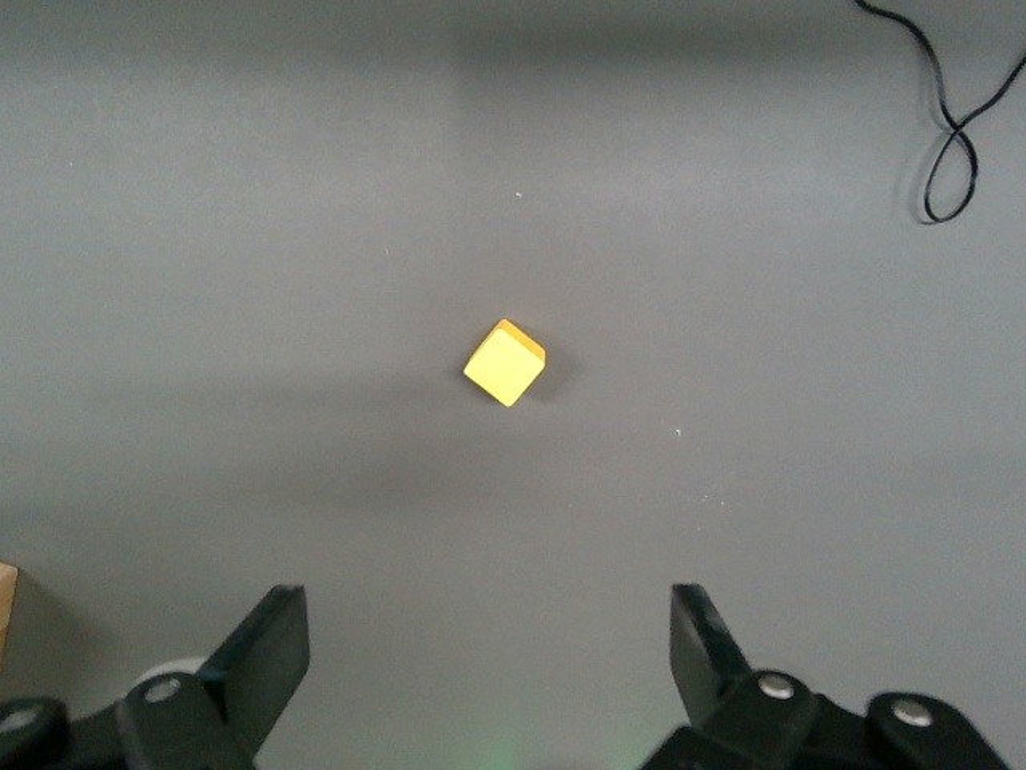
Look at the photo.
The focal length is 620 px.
Query: Planning a pinch grasp on the yellow block @ [507, 361]: how wide is it?
Options: 79 mm | 33 mm | 122 mm | 51 mm
Result: 51 mm
Query: Estimate depth: the yellow block @ [507, 361].
Options: 512 mm | 275 mm | 147 mm | 954 mm
Result: 512 mm
